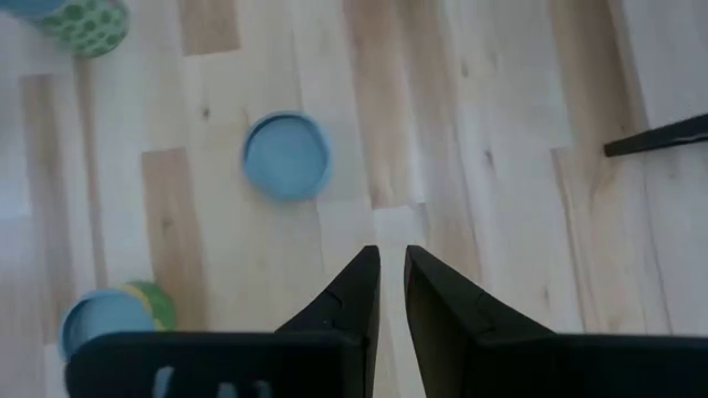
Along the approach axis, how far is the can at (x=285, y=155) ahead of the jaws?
roughly 16.4 cm
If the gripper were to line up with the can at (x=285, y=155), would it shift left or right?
left
